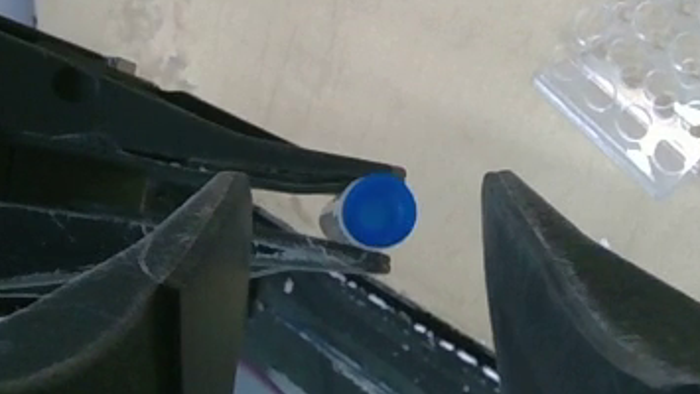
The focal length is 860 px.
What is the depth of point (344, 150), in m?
0.527
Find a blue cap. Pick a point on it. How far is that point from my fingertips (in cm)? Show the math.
Where the fingertips would meet: pixel (365, 184), depth ~ 15.0 cm
Blue cap: pixel (379, 205), depth ~ 15.3 cm
Forward = object depth - fingertip depth = 15.3 - 15.0 = 0.3 cm
Right of the fingertips ~ 0.2 cm
Down from the fingertips ~ 0.4 cm
Distance = sqrt(forward**2 + right**2 + down**2) = sqrt(0.3**2 + 0.2**2 + 0.4**2) = 0.5 cm
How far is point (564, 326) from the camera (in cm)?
8.6
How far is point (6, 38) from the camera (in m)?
0.174
